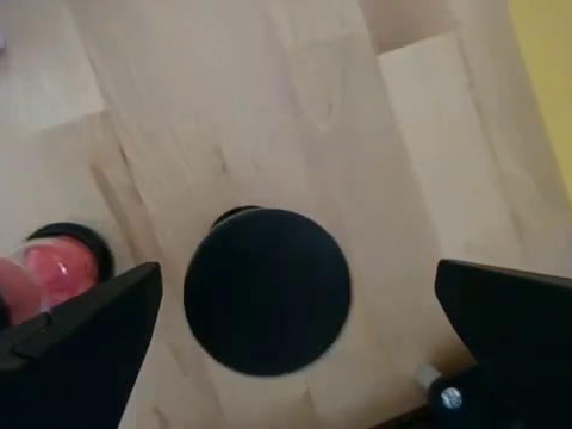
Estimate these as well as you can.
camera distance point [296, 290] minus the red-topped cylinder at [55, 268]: -2.1 inches
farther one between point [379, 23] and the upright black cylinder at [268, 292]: point [379, 23]
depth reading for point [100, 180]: 7.6 inches
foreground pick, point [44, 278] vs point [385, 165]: point [44, 278]
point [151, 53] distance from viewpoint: 7.6 inches
